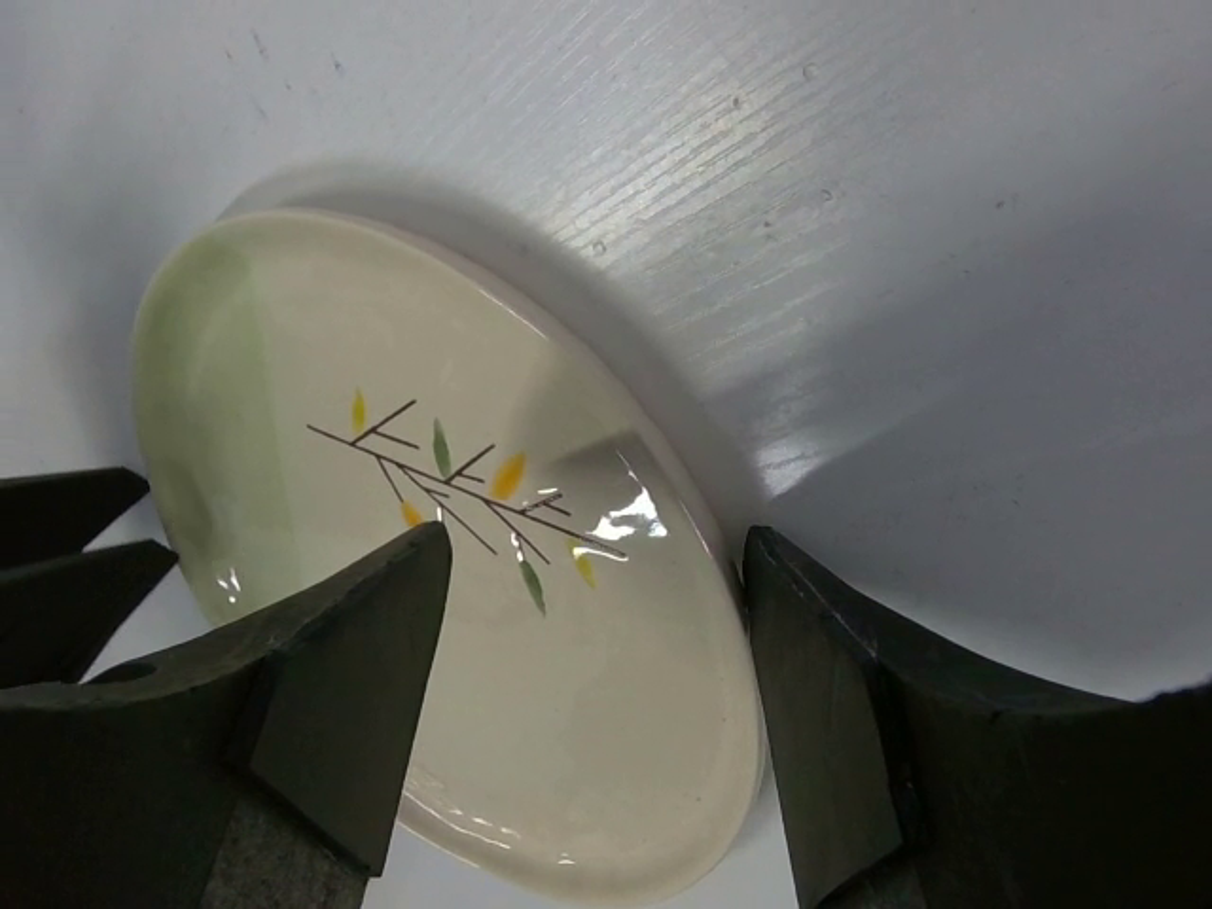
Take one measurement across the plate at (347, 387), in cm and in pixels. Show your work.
Actual span ≈ 19.6 cm
Opposite edges: (178, 251), (734, 838)
Span in the image = √((734 − 178)² + (838 − 251)²) = 809 px
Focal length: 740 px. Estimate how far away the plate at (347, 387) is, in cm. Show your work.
Depth = focal length × actual span / span in the image = 740 × 19.6 / 809 = 17.9 cm
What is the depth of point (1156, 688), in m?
0.122
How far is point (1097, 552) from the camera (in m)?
0.117
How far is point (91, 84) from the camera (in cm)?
18.9
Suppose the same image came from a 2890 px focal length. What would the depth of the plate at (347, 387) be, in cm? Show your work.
Depth = focal length × actual span / span in the image = 2890 × 19.6 / 809 = 70.0 cm
